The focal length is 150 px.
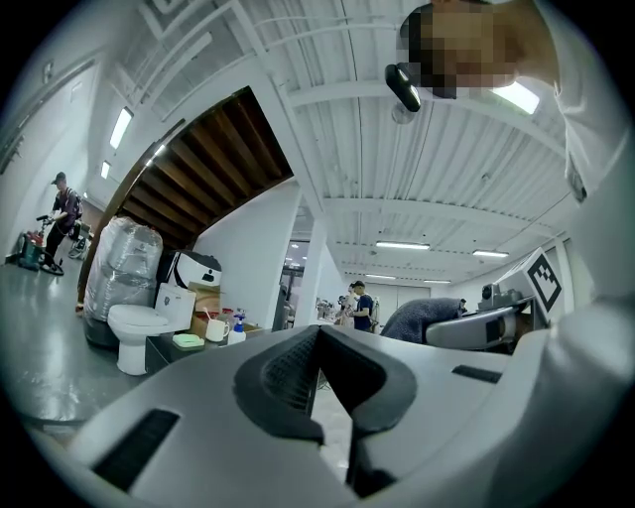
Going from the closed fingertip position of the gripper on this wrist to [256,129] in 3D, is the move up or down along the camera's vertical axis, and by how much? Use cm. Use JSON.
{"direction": "up", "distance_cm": 138.6}

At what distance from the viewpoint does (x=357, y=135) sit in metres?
1.38

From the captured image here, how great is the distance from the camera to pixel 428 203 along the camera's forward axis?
2057 mm

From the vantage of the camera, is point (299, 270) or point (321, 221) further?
point (299, 270)

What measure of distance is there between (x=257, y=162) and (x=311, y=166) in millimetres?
702

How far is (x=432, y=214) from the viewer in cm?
205.3

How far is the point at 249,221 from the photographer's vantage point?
6.481 ft

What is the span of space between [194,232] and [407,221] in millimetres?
3808

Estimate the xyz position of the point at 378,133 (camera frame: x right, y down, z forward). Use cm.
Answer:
(66.4, -129.5, 130.0)

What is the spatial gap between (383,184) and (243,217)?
210.0 centimetres

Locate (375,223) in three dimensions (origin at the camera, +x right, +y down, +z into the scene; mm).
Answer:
(1225, -615, 2989)

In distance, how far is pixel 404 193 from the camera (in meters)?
2.06

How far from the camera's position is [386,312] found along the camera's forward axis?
490.7 cm

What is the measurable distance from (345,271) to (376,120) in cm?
441.2

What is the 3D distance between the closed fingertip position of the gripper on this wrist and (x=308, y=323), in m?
2.29

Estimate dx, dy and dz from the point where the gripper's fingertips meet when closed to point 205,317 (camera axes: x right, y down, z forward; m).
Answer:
(-1.056, 0.552, 1.054)

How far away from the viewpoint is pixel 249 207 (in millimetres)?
2076

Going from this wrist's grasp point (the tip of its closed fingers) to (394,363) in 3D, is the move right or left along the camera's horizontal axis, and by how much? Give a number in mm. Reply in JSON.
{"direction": "right", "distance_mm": 28}

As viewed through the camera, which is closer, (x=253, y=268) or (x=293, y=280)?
(x=253, y=268)

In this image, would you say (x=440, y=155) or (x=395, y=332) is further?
(x=440, y=155)

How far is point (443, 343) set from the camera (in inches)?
4.06

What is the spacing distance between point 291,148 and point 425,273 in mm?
5347

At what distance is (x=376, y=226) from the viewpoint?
308.9cm

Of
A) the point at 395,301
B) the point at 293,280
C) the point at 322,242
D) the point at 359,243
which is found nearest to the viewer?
the point at 322,242

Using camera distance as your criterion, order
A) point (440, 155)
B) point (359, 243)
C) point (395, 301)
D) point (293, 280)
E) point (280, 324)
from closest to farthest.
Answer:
point (440, 155), point (280, 324), point (359, 243), point (395, 301), point (293, 280)

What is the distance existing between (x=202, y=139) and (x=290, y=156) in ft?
3.22

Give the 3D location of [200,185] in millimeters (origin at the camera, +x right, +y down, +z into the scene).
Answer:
(-1501, -882, 1559)
